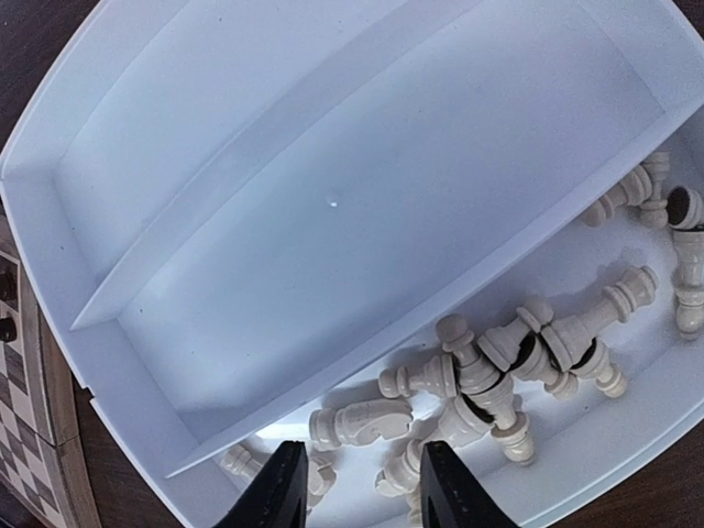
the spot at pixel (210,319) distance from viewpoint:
6.0 inches
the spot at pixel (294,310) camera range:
5.6 inches
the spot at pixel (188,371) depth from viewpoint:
6.1 inches
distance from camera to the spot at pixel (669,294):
4.3 inches
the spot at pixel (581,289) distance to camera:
4.7 inches
